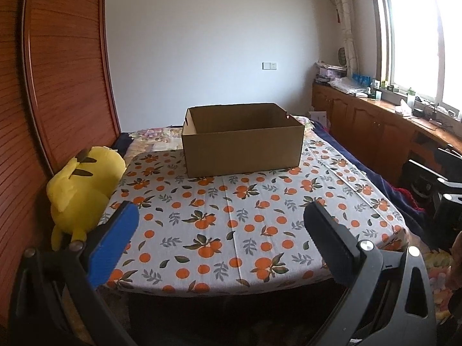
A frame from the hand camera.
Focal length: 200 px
The camera sees the yellow plush toy at (82, 187) at a depth of 54.1 centimeters.
Width-wise, the open brown cardboard box at (243, 145) comes in at 30.1 centimeters.
Between the open brown cardboard box at (243, 145) and the orange-print cloth at (240, 222), the greater distance from the camera belongs to the open brown cardboard box.
